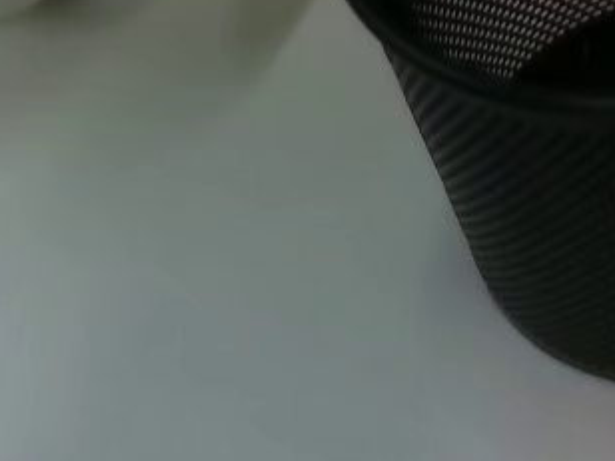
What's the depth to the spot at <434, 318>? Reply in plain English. Seen from the camera, the spot at <434, 318> lies at a depth of 24.0 cm.
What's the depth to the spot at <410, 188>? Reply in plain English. Seen from the camera, the spot at <410, 188> lies at a depth of 25.5 cm.
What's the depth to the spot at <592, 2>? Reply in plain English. Seen from the camera, the spot at <592, 2> lies at a depth of 24.1 cm.
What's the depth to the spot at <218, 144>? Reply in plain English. Seen from the camera, the spot at <218, 144> lies at a depth of 27.4 cm.
